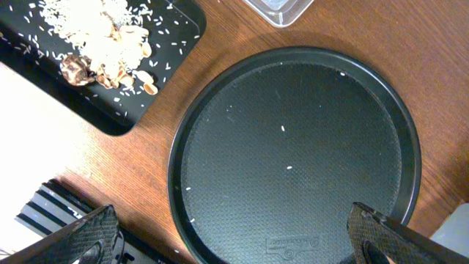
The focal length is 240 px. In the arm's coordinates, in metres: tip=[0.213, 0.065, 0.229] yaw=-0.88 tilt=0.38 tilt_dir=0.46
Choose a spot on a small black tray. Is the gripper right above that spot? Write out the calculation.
Small black tray: at (110, 116)
Going straight down, the gripper lands at: (219, 141)
Offset right in the picture ≈ -0.146 m
Offset up in the picture ≈ 0.034 m
Picture right, in the arm's axes = (cos(yaw), sin(yaw)) = (cos(-0.88), sin(-0.88)) = (0.637, -0.771)
Picture up, in the arm's axes = (-sin(yaw), cos(yaw)) = (0.771, 0.637)
Move = offset right * picture right + offset up * picture up = -0.146 * (0.637, -0.771) + 0.034 * (0.771, 0.637) = (-0.067, 0.134) m
New position = tip + move = (0.213, 0.065) + (-0.067, 0.134) = (0.146, 0.199) m
Length of the move = sqrt((-0.067)^2 + 0.134^2) = 0.150 m
Lined up (within 0.02 m)? 0.150 >= 0.02, so no
